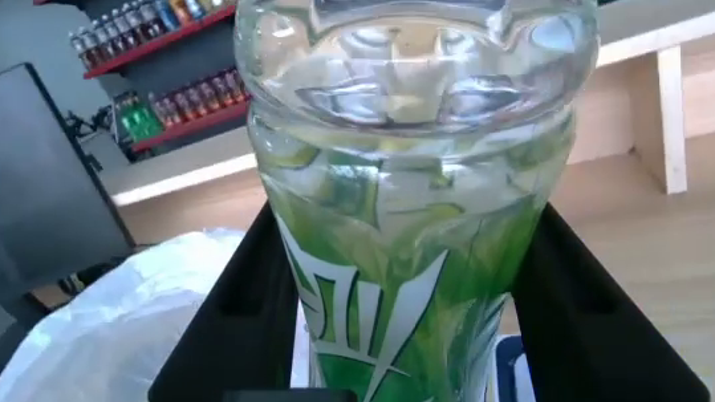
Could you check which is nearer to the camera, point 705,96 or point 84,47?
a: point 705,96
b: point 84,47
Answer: a: point 705,96
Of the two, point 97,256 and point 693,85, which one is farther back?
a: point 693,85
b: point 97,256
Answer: b: point 97,256
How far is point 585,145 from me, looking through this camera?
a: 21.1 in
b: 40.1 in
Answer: a: 21.1 in
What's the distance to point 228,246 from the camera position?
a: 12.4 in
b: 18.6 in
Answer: b: 18.6 in
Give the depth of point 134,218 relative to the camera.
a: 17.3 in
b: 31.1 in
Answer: b: 31.1 in
